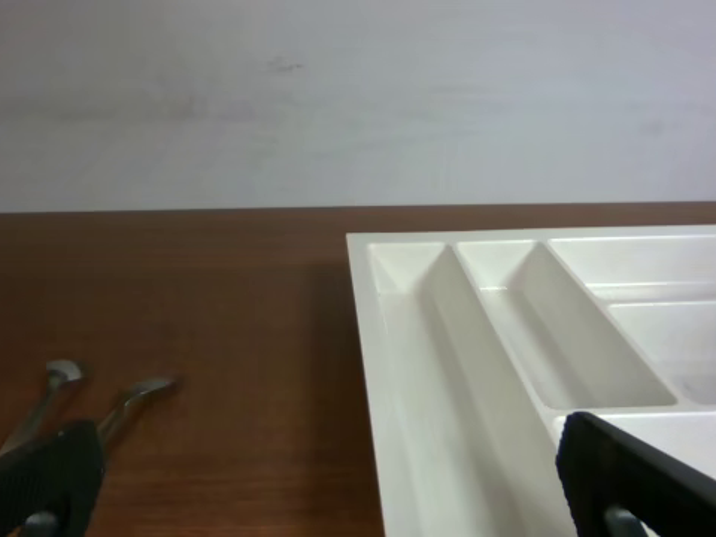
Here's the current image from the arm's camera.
axial distance tip to the slim metal utensil at (x=66, y=372) ... 212 millimetres
the tray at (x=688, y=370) depth (from camera) ... 356 millimetres
